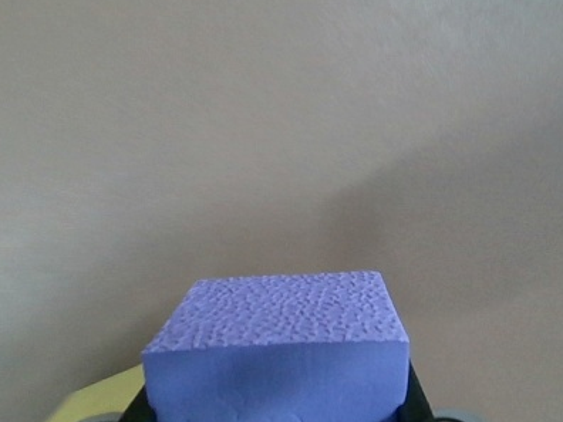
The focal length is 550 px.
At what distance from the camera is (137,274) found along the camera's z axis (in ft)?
0.893

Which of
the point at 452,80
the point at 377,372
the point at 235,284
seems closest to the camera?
the point at 377,372

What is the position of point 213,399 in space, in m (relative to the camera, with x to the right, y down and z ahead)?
(-0.015, 0.043, 0.130)

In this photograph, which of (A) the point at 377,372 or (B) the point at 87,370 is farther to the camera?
(B) the point at 87,370

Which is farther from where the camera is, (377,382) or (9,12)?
(9,12)

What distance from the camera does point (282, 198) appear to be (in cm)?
26.0

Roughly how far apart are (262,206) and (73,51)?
11.3cm

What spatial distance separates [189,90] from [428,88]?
0.110 metres

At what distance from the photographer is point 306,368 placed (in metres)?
0.127

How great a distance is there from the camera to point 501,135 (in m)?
0.247

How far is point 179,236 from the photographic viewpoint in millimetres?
267

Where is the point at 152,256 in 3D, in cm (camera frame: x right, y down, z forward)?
(-6.1, 2.1, 27.0)

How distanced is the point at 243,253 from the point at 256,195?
0.094 feet

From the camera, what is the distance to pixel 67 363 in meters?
0.283

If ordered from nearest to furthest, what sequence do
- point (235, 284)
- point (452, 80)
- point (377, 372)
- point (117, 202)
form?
point (377, 372), point (235, 284), point (452, 80), point (117, 202)

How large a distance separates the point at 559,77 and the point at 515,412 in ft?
0.537

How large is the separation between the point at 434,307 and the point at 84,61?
0.201 metres

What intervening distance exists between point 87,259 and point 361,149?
0.141 metres

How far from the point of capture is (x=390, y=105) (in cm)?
24.9

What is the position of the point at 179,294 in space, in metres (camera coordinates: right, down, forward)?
(-0.048, 0.040, 0.272)

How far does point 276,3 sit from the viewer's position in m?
0.245

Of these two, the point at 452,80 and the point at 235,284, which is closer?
the point at 235,284

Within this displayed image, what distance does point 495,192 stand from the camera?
0.251 meters
